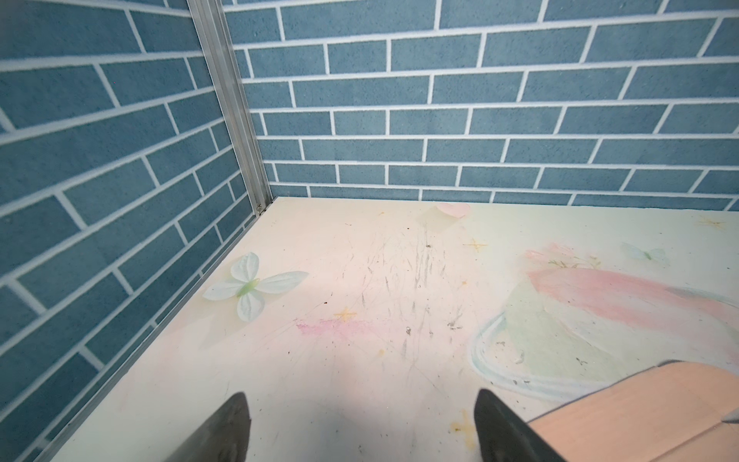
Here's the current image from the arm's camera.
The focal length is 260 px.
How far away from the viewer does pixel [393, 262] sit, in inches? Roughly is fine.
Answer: Its depth is about 13 in.
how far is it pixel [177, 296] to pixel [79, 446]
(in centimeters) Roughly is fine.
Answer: About 19 cm.
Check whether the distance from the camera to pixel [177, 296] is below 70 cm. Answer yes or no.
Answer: yes
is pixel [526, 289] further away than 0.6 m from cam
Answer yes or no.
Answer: no
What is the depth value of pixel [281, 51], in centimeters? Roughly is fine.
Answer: I'd estimate 39 cm.
